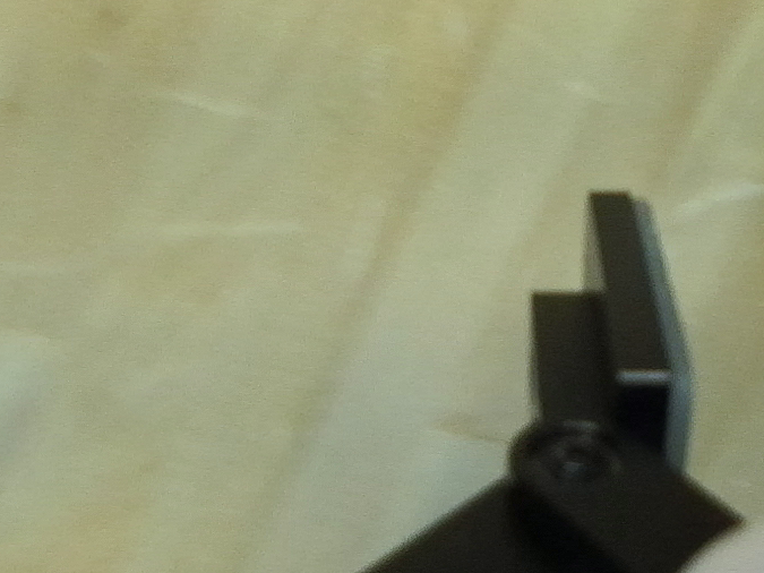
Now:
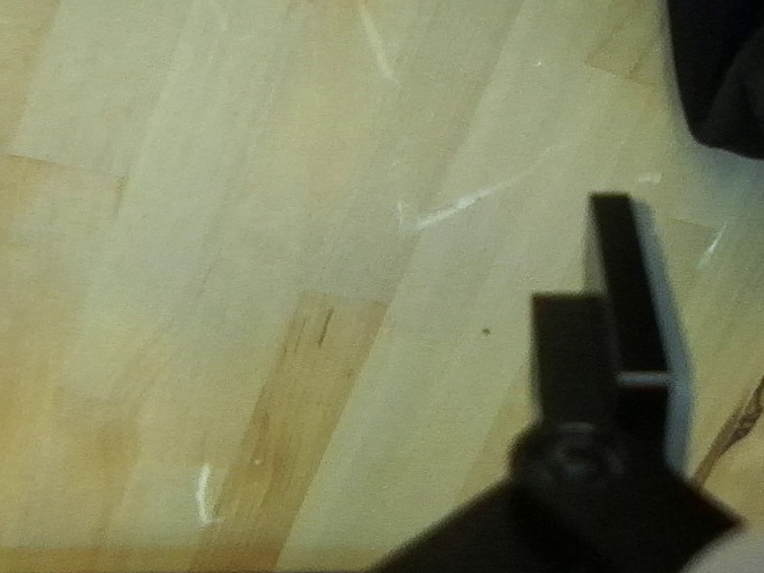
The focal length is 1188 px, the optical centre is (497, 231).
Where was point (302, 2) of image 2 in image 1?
hidden
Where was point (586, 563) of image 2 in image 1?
on the gripper
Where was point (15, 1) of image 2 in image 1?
[261, 473]
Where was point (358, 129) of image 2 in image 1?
hidden
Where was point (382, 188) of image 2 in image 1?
out of view
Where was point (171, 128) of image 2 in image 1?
hidden
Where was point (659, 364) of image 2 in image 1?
on the gripper
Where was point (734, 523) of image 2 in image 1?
on the gripper
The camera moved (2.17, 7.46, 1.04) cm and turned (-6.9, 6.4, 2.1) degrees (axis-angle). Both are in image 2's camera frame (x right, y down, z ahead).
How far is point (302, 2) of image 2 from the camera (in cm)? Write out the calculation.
Same point in image 1: hidden, so can't triangulate
Estimated depth ≈ 28.7 cm
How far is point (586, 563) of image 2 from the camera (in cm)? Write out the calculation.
Same point in image 1: it moves with the camera, so can't triangulate
Estimated depth ≈ 10.5 cm
